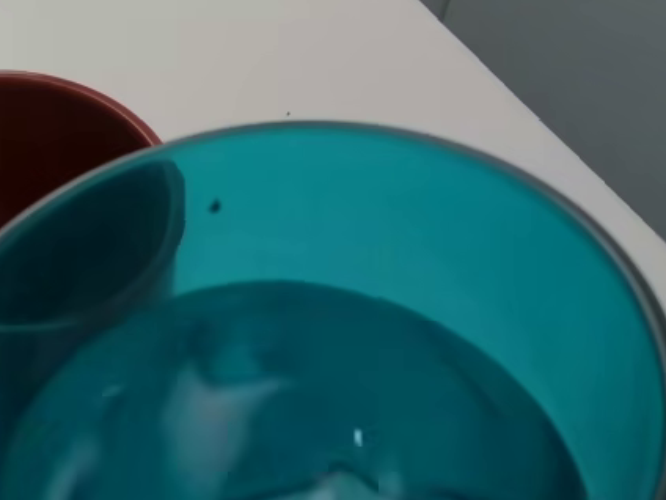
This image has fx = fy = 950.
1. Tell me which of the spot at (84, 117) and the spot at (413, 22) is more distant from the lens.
the spot at (413, 22)
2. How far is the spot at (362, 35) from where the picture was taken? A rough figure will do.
428 millimeters
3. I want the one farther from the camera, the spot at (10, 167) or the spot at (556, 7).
the spot at (556, 7)
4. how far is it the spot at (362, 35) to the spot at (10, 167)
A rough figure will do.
201 millimeters
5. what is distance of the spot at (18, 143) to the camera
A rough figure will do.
267 millimeters
